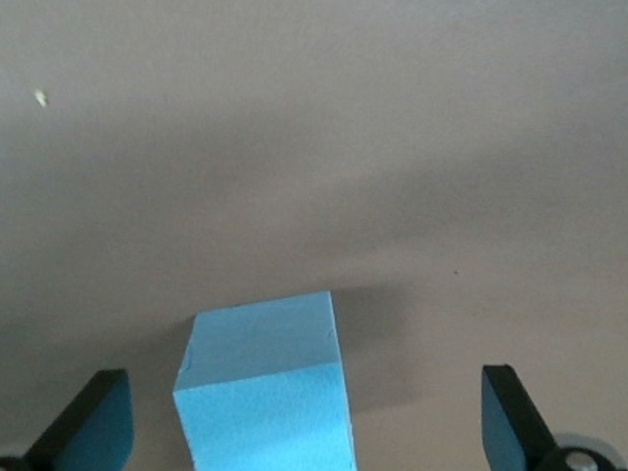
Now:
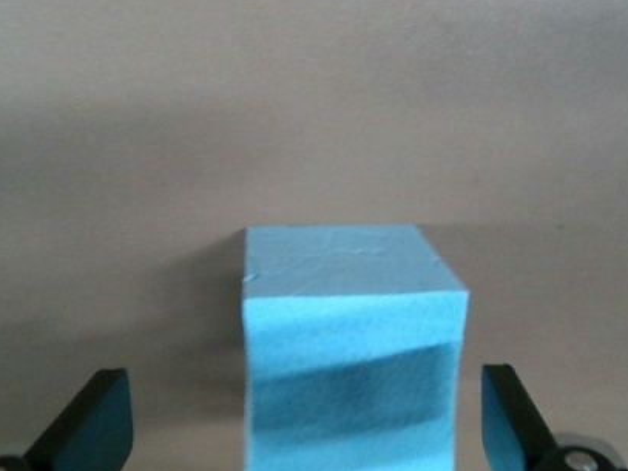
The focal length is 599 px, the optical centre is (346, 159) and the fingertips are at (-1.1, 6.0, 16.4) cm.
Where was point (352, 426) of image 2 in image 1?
out of view
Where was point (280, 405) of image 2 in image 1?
[217, 462]
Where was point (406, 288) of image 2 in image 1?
[297, 364]
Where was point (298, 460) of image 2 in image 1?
out of view
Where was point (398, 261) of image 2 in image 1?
[300, 337]
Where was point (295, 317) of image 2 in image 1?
[212, 400]
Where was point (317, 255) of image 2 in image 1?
[239, 338]
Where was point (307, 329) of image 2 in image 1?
[222, 408]
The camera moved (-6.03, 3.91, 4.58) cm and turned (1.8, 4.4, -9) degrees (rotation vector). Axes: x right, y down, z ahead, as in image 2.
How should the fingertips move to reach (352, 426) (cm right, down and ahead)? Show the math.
Match in image 1: out of view, so can't triangulate
Depth ~ 15.3 cm
Right of the camera = (x - centre x) * depth / focal length = (352 - 346) * 15.3 / 599 = 0.2 cm
Down from the camera = (y - centre y) * depth / focal length = (426 - 159) * 15.3 / 599 = 6.8 cm
From the fingertips = (right, down, depth) - fingertips = (0.2, 6.8, 15.3) - (-1.1, 6.0, 16.4) = (1.3, 0.8, -1.1) cm
Between the fingers? yes
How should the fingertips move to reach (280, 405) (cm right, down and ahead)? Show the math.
Match in image 1: (217, 462)
Lens distortion: small
Without the rotation = (217, 462) rotated by (-1.8, -4.4, 9) degrees = (116, 465)
Parallax in x = 116 - 280 = -164 px
Pixels from centre = 116 - 346 = -230 px
Depth = (focal length * move right - pixels from centre * move ahead) / parallax = (599 * (-6.03) - (-230) * 4.58) / (-164) = (-3611.97 - (-1053.4)) / (-164) = -2558.57 / (-164) = 15.6 cm
Right of the camera = (x - centre x) * depth / focal length = (280 - 346) * 15.6 / 599 = -1.7 cm
Down from the camera = (y - centre y) * depth / focal length = (405 - 159) * 15.6 / 599 = 6.4 cm
From the fingertips = (right, down, depth) - fingertips = (-1.7, 6.4, 15.6) - (-1.1, 6.0, 16.4) = (-0.6, 0.4, -0.8) cm
Between the fingers? yes
